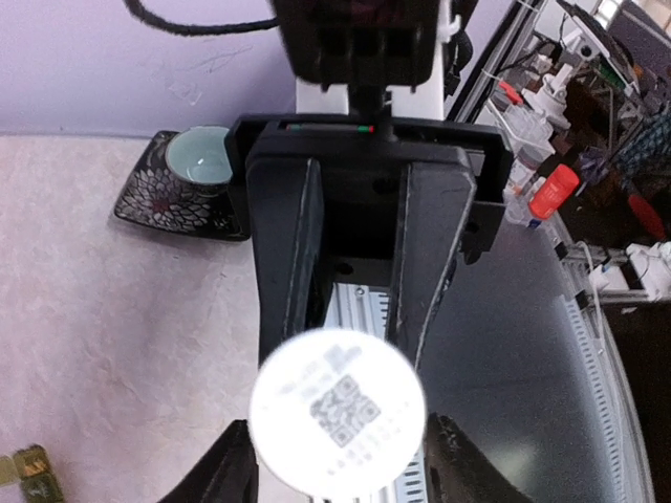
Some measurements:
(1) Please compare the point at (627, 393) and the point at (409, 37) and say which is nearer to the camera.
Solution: the point at (409, 37)
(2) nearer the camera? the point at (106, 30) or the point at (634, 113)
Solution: the point at (106, 30)
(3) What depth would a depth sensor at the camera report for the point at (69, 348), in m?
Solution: 0.329 m
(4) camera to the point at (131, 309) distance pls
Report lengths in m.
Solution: 0.379 m
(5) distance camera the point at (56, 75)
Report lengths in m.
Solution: 0.478 m
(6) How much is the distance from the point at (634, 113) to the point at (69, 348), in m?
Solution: 4.011 m
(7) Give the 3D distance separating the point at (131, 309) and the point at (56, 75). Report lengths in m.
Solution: 0.477 m
